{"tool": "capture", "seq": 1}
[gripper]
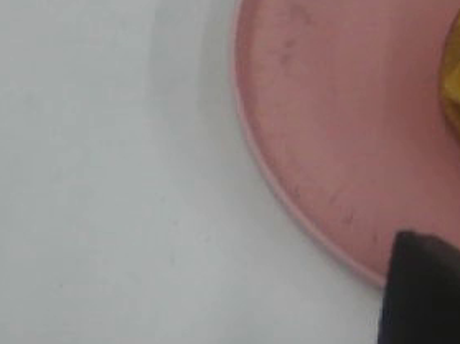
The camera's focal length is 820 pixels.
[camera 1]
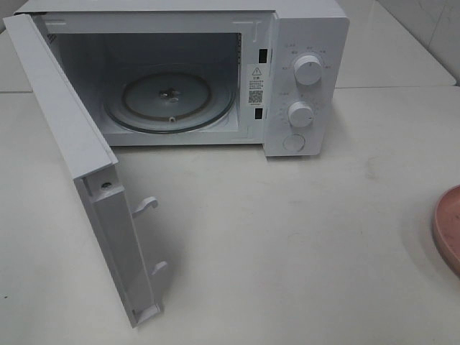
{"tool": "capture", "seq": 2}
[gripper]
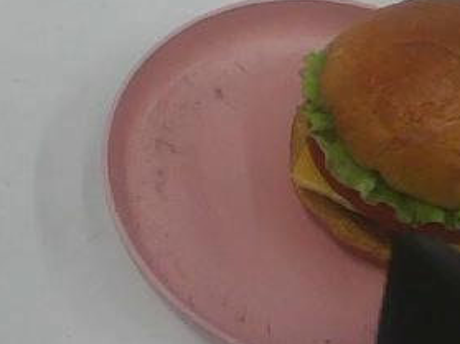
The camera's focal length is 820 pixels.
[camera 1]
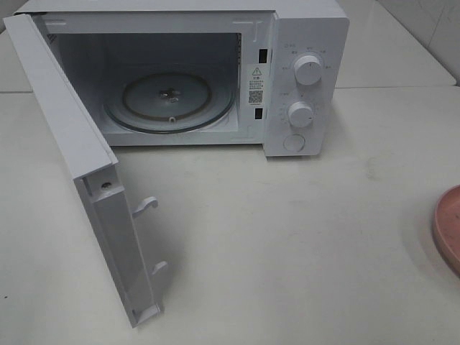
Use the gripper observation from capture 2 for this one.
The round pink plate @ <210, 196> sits 39.6 centimeters from the camera.
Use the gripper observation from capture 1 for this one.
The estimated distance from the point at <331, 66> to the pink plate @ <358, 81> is 1.3 centimeters.
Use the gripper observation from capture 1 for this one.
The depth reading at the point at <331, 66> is 35.9 centimeters.
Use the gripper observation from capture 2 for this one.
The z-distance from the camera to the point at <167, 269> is 37.2 centimeters.
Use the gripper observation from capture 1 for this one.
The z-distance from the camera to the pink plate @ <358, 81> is 35.9 centimeters.
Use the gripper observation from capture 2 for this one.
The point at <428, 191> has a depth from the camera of 32.8 centimeters.
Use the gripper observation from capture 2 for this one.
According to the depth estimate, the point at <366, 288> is 37.8 centimeters from the camera.
